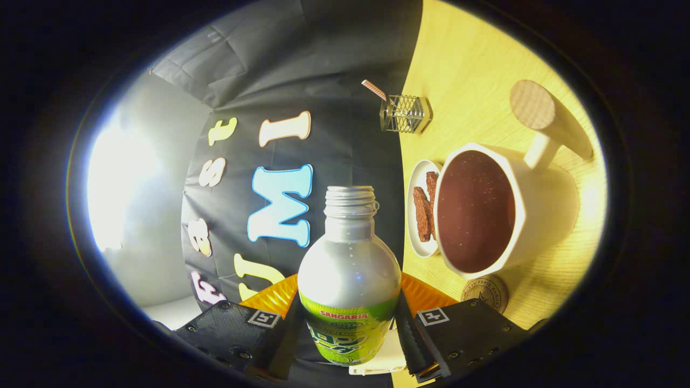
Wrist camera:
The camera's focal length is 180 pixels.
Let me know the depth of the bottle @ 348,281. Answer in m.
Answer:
Depth: 0.081m.
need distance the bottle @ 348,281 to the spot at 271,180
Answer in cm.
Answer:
Straight line: 68.3cm.
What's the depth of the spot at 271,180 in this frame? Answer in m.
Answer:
The spot at 271,180 sits about 0.667m away.
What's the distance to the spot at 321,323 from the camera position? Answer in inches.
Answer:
3.3in, roughly.
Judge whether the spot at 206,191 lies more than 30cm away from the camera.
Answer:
yes
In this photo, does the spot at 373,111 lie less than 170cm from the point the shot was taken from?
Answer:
yes
